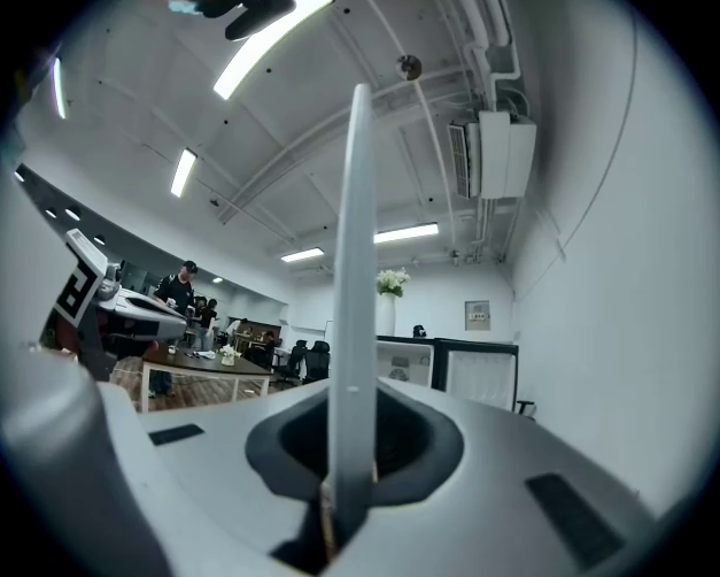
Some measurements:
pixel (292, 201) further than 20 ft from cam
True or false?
False
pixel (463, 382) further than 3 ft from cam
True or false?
False
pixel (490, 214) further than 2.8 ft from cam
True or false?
True
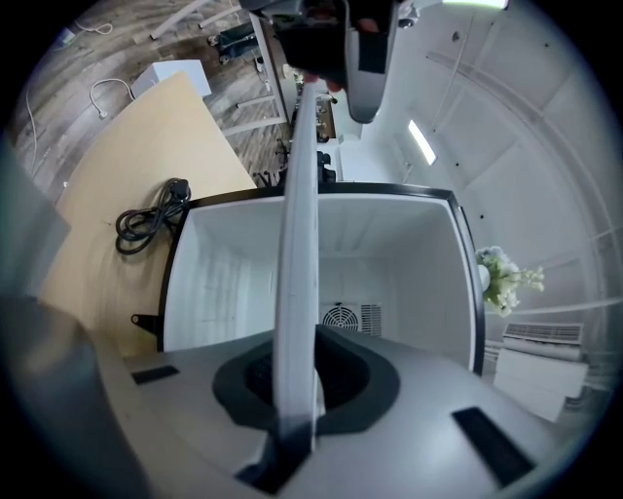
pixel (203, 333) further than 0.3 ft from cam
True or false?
True
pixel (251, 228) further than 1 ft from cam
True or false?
False
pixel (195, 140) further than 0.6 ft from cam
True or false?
True
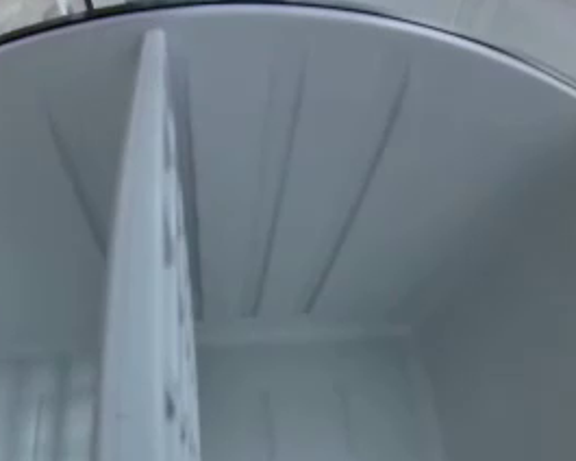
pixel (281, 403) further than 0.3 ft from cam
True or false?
True
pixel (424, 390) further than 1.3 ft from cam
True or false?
False
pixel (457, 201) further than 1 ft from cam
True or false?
False
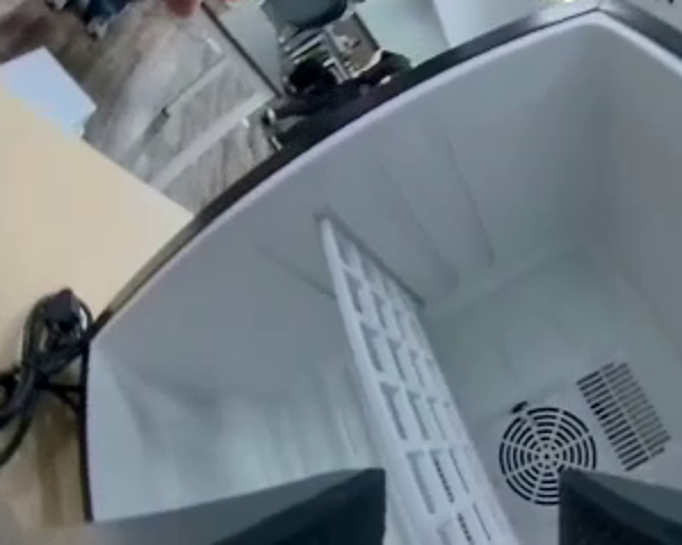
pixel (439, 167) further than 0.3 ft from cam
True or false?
True
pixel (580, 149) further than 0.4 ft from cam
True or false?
True
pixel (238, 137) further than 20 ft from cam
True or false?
False
